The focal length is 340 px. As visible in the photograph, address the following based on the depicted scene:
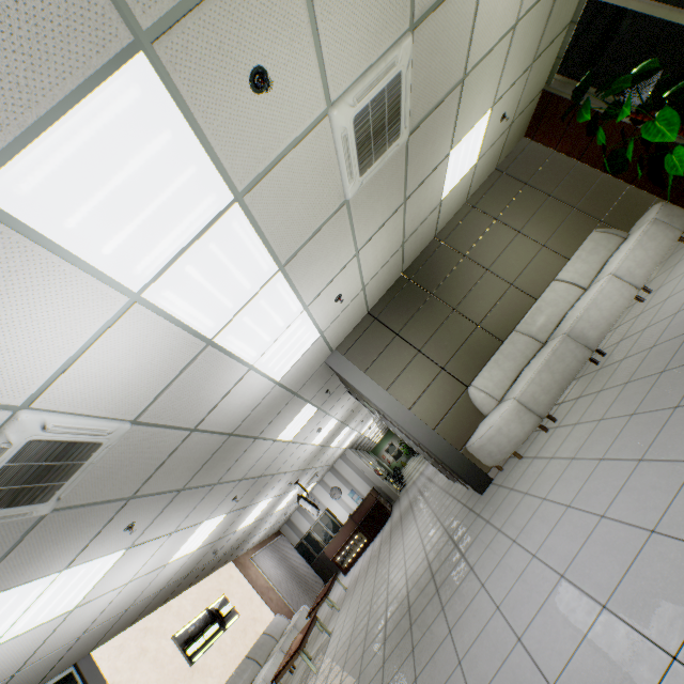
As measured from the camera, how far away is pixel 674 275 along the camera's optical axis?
15.0ft

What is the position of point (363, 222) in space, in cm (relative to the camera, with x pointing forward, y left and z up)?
(414, -27, 144)

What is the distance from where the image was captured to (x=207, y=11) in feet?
5.44

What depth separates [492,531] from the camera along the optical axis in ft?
12.7

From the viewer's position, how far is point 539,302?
5.84 metres

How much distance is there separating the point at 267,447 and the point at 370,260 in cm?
419

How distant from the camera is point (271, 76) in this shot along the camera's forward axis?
2111 millimetres

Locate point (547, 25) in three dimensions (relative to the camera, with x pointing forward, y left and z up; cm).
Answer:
(466, -281, 432)

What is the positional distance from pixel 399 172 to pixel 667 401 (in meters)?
3.39

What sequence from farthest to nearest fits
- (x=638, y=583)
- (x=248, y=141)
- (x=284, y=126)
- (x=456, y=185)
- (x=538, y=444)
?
(x=456, y=185), (x=538, y=444), (x=284, y=126), (x=248, y=141), (x=638, y=583)

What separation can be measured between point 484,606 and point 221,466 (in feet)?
13.5

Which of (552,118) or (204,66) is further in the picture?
(552,118)

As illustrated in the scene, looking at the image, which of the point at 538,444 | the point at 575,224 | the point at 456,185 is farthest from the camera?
the point at 575,224

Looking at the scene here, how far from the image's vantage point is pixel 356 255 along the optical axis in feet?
15.0

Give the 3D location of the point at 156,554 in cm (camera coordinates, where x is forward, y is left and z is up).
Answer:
(571, 310, -354)

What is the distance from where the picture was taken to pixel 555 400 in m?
4.65

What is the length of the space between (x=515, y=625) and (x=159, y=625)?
878 centimetres

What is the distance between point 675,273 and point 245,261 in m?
5.57

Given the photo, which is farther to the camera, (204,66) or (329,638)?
(329,638)

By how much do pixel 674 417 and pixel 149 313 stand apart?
3898mm

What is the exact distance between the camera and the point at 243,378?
4242 mm

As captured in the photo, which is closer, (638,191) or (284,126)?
(284,126)

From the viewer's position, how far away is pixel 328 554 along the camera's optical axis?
1289cm
